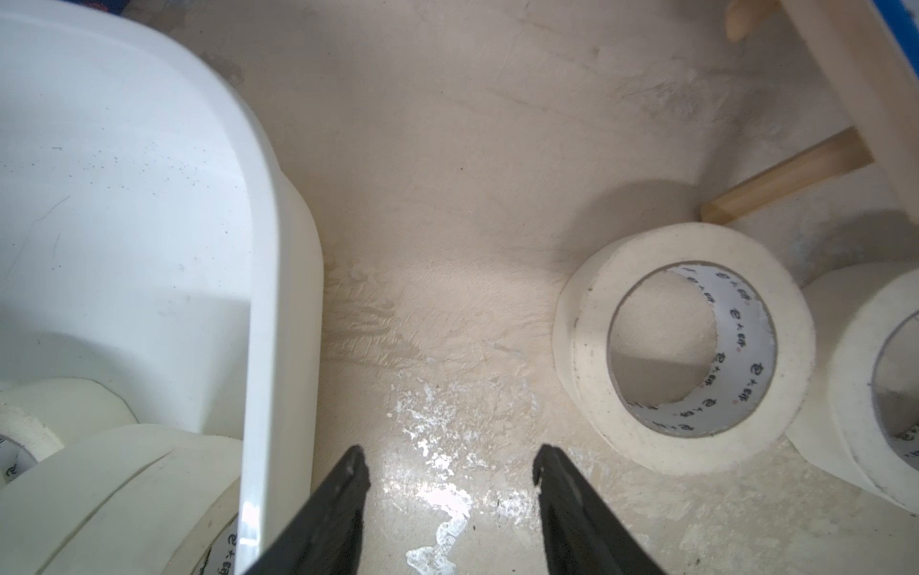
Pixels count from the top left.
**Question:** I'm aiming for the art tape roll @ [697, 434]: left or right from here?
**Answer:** Right

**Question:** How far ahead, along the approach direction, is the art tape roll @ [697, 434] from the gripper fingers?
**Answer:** Roughly 50 mm

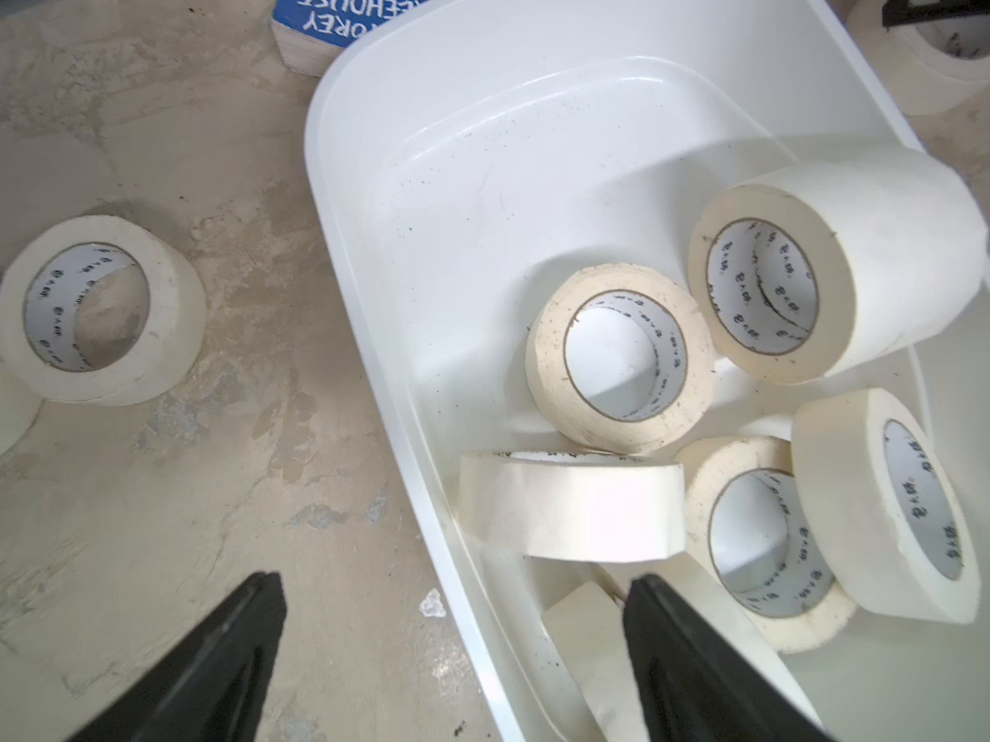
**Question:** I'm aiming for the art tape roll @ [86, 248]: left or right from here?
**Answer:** Left

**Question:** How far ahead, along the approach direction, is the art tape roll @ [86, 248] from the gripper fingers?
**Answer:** Roughly 214 mm

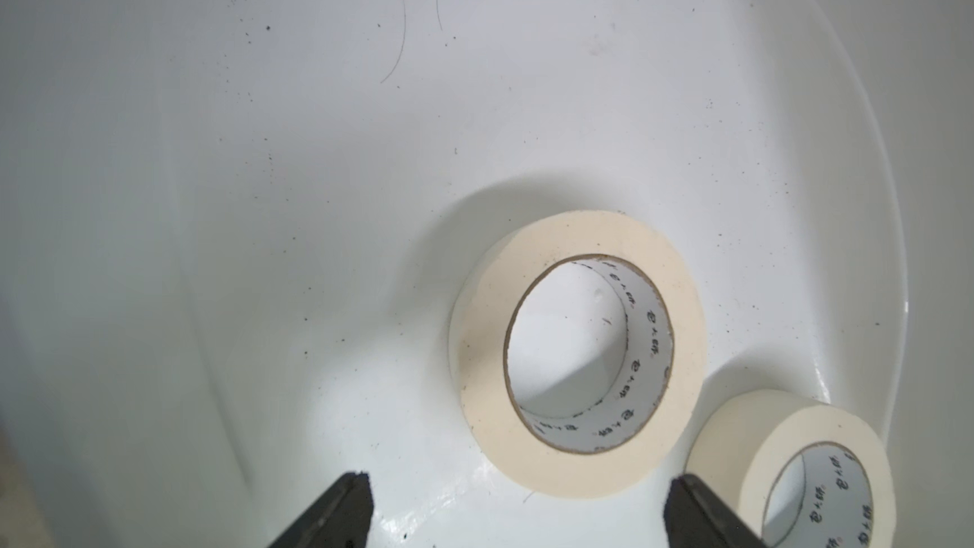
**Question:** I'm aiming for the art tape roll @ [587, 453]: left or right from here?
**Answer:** Right

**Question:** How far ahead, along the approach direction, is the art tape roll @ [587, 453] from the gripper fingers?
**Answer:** Roughly 47 mm

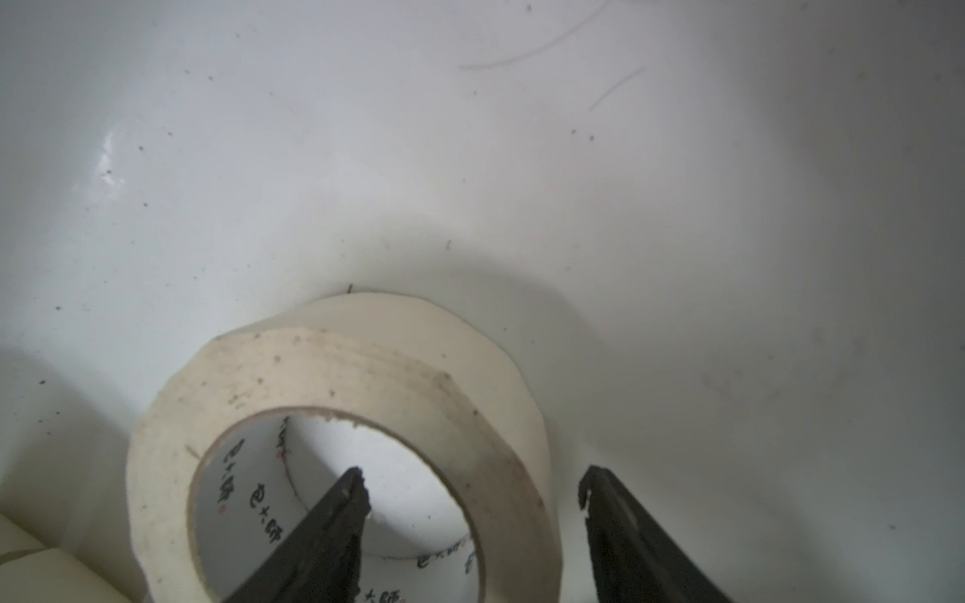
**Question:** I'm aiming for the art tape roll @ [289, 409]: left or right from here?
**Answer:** Left

